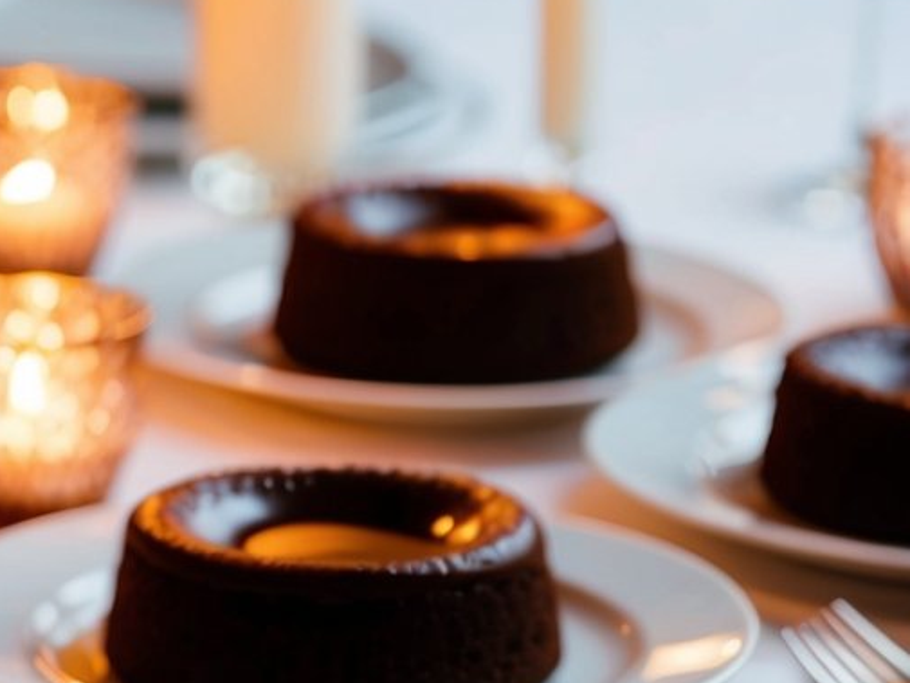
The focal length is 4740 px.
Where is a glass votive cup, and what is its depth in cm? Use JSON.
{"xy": [27, 390], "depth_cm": 129.5}
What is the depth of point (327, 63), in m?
1.539
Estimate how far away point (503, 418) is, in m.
1.381
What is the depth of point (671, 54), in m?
1.794
